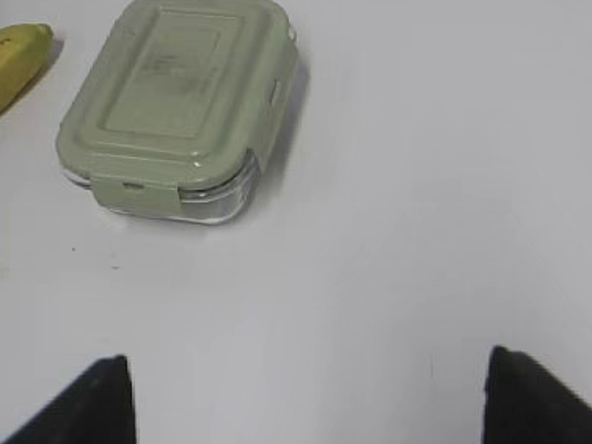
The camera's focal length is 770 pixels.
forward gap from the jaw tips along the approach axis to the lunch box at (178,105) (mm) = 292
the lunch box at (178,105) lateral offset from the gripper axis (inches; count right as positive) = -2.4
